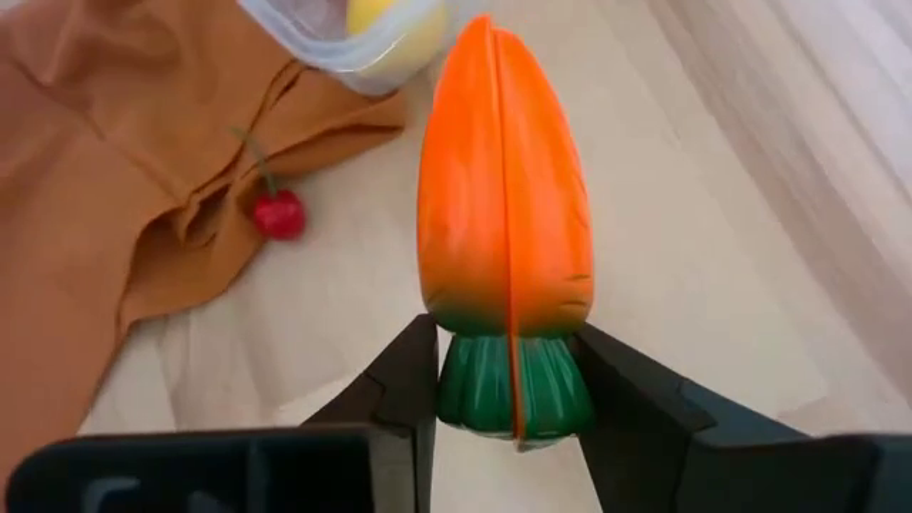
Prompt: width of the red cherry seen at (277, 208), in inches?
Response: 0.9

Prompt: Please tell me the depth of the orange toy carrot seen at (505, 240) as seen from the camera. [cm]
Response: 8.2

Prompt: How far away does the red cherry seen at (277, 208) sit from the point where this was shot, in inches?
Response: 8.5

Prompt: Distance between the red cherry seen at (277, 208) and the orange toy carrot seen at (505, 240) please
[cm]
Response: 16.3

